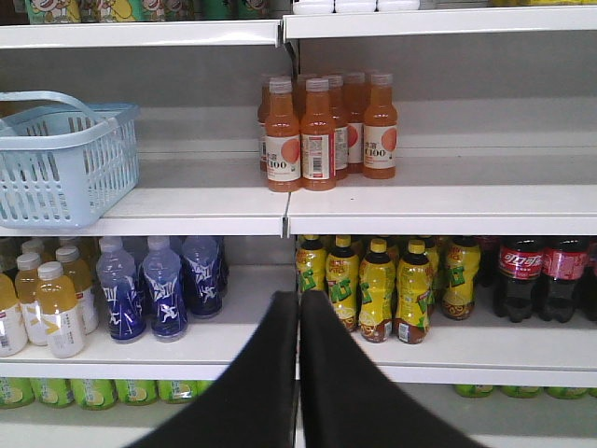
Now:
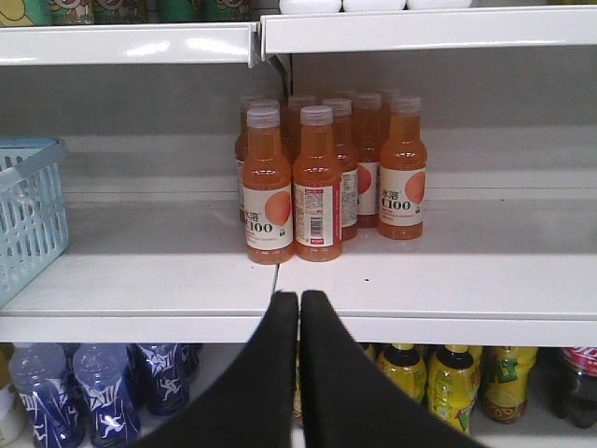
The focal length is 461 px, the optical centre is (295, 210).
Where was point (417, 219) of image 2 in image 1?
[390, 164]
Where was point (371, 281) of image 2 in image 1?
[356, 199]
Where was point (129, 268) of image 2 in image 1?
[184, 194]
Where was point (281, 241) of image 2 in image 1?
[292, 175]
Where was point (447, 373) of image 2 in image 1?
[410, 269]
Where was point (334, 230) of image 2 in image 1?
[330, 167]
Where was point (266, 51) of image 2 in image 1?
[286, 37]
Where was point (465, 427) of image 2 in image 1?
[424, 311]
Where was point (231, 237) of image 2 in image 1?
[255, 178]
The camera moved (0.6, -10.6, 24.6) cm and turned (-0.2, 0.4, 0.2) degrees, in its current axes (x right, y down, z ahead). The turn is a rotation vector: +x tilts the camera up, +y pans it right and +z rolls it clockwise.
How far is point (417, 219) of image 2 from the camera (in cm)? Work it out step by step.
Same point in image 1: (390, 164)
Lens distortion: small
Without the rotation = (390, 164) rotated by (0.2, -0.4, -0.2) degrees = (387, 162)
Shift in y = 162 − 219 = -57 px
Pixels from centre = 162 − 210 = -48 px
Depth = (focal length × move down − pixels from centre × move ahead) ÷ shift = (461 × (-10.6) − (-48) × 24.6) ÷ (-57) = (-4886.6 − (-1180.8)) ÷ (-57) = -3705.8 ÷ (-57) = 65.0 cm
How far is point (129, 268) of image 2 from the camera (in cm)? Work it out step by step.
Same point in image 1: (184, 194)
Lens distortion: small
Without the rotation = (184, 194) rotated by (0.2, -0.4, -0.2) degrees = (181, 193)
Shift in y = 193 − 268 = -75 px
Pixels from centre = 193 − 210 = -17 px
Depth = (focal length × move down − pixels from centre × move ahead) ÷ shift = (461 × (-10.6) − (-17) × 24.6) ÷ (-75) = (-4886.6 − (-418.2)) ÷ (-75) = -4468.4 ÷ (-75) = 59.6 cm
